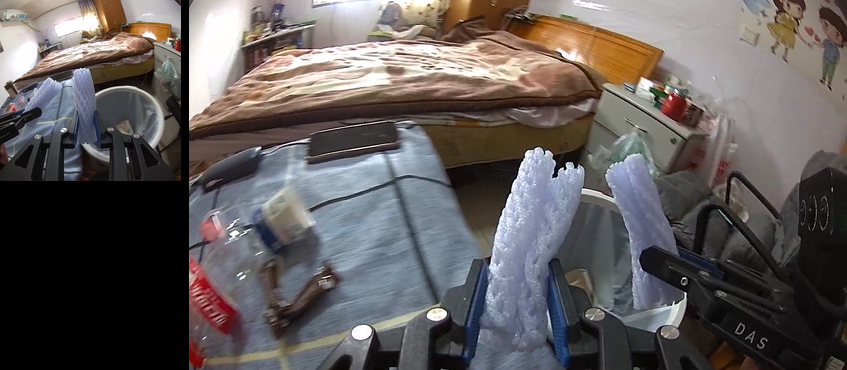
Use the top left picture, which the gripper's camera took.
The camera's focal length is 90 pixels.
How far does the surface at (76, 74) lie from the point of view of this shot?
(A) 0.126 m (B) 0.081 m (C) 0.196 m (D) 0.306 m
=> (A) 0.126 m
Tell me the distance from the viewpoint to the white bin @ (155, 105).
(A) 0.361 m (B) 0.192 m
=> (B) 0.192 m
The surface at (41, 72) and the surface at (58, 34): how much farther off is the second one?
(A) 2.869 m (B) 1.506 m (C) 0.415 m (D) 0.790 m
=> (B) 1.506 m
